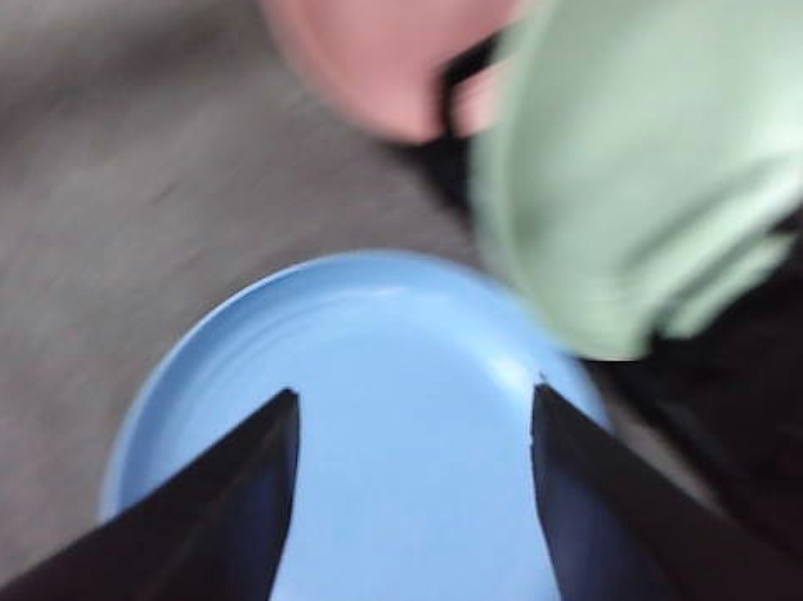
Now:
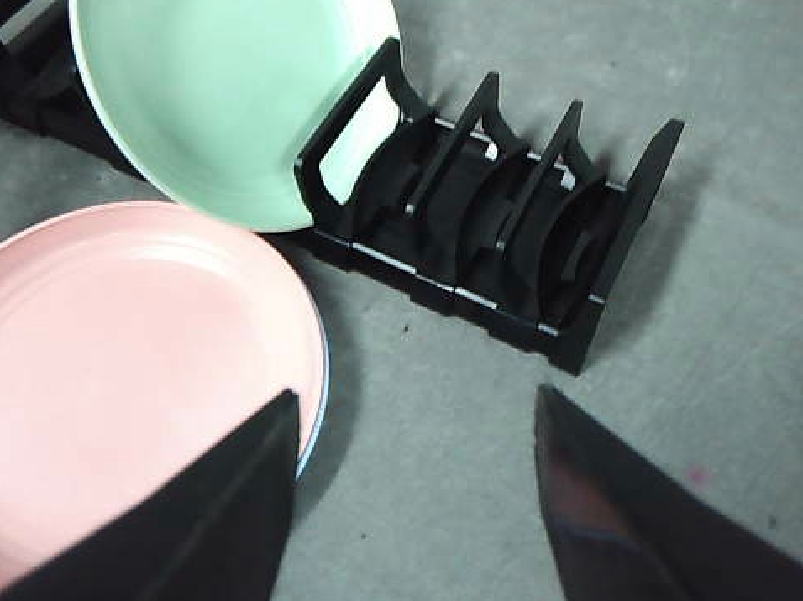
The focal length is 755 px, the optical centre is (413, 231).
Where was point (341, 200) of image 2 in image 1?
[676, 338]
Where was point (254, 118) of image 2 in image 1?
[611, 198]
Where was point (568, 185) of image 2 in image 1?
out of view
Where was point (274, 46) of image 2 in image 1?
[668, 119]
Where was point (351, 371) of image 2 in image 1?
hidden
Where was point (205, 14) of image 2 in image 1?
[617, 60]
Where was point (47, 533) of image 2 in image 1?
out of view
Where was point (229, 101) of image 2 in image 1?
[594, 170]
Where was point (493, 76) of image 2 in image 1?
out of view
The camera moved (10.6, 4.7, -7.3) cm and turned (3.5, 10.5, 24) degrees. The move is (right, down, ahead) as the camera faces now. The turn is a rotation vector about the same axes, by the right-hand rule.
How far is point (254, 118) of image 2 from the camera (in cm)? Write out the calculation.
In image 1: (611, 198)
Lens distortion: small
With the camera's turn undone = (611, 198) rotated by (-3.5, -10.5, -24) degrees = (452, 196)
Disparity in x = 452 - 254 = 198 px
Pixels from centre = 452 - 413 = 39 px
Depth = (focal length * move right - pixels from centre * move ahead) / disparity = (755 * 10.6 - 39 * (-7.3)) / 198 = (8003 - (-284.7)) / 198 = 8287.7 / 198 = 41.9 cm
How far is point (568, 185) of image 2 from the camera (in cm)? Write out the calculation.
In image 1: out of view, so can't triangulate
Depth by eye ≈ 42.9 cm
